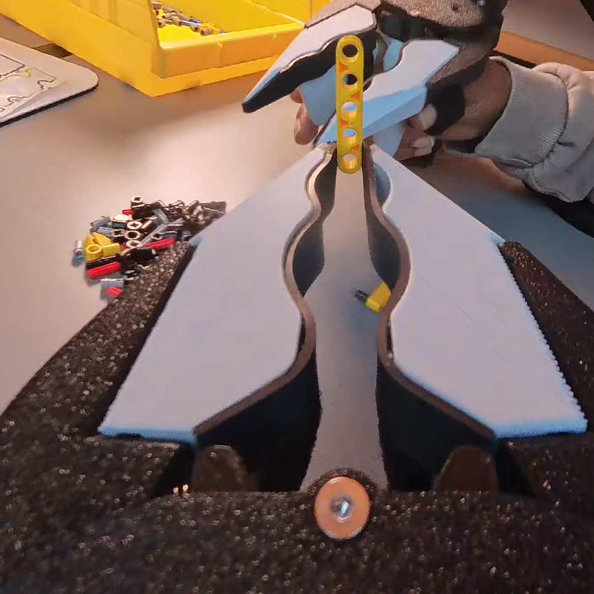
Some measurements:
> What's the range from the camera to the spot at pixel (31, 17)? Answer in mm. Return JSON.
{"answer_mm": 448}
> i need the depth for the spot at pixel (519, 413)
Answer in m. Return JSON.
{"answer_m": 0.067}
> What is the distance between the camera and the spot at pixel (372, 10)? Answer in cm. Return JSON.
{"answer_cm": 25.6}
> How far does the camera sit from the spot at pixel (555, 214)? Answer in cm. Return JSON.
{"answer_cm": 39.1}
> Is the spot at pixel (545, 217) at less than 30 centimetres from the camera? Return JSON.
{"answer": false}
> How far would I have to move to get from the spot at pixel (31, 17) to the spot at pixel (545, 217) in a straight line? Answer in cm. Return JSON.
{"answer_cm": 50.5}
